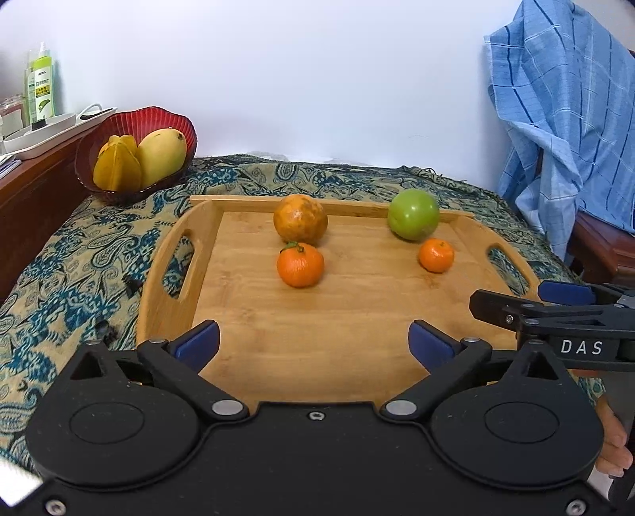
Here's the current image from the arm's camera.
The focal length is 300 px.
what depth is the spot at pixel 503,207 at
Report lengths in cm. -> approximately 54 cm
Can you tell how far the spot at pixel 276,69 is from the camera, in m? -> approximately 0.54 m
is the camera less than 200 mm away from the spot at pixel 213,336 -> yes
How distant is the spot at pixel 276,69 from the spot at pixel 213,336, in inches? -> approximately 23 in
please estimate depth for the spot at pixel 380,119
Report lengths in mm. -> approximately 617 mm
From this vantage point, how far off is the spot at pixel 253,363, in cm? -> approximately 19 cm
